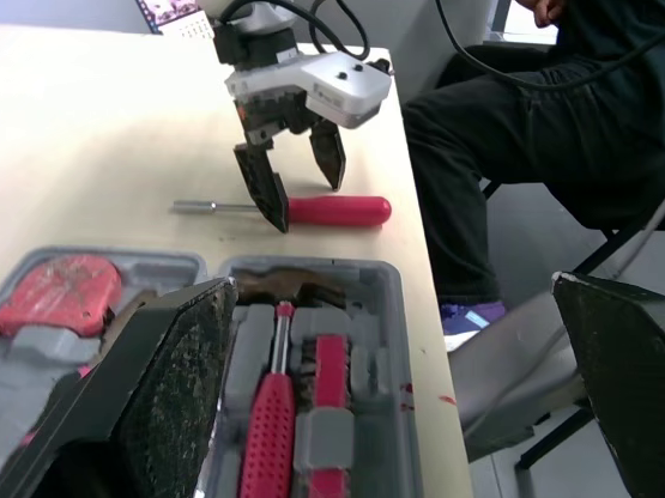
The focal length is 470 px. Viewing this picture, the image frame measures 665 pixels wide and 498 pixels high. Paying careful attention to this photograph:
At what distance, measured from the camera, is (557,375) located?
36.6 centimetres

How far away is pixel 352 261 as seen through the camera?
1.009ft

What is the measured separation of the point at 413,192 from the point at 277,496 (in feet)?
0.888

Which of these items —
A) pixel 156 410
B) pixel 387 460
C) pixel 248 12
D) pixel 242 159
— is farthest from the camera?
pixel 242 159

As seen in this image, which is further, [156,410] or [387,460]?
[387,460]

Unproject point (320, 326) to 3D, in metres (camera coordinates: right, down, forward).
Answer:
(-0.006, 0.044, 0.272)

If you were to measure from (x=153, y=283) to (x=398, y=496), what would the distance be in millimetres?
194

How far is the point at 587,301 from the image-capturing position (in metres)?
0.088

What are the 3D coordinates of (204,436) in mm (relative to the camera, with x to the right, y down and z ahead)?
(-22, 33, 83)

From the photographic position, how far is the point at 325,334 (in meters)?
0.267

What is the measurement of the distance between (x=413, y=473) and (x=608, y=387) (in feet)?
0.518

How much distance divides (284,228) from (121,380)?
294 mm

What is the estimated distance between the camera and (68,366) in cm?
25.1

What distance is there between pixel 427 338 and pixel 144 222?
0.771ft

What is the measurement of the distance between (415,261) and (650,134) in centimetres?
67.1

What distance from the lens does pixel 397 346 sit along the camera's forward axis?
263mm

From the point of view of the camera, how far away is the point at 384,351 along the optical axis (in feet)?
0.856

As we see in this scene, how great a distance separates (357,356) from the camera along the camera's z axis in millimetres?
257

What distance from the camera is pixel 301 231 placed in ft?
1.200

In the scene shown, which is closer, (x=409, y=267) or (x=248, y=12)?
(x=248, y=12)

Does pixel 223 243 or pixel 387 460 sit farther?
pixel 223 243

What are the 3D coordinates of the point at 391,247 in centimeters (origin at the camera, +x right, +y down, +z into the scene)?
(4.5, -0.1, 35.7)

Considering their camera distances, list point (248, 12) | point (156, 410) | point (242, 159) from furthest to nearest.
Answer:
point (242, 159) → point (248, 12) → point (156, 410)
